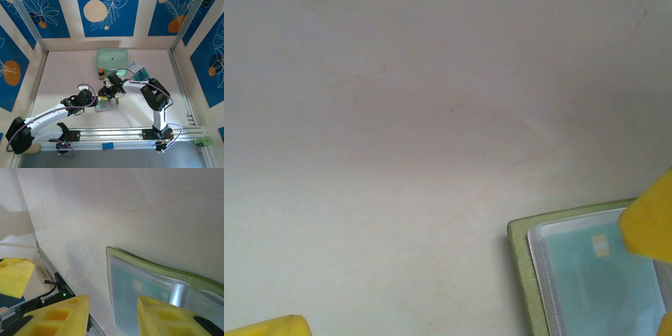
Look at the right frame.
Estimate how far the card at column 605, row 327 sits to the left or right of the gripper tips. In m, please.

Right: 0.058 m.

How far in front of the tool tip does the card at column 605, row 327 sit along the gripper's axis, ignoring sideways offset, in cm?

~5.2 cm.

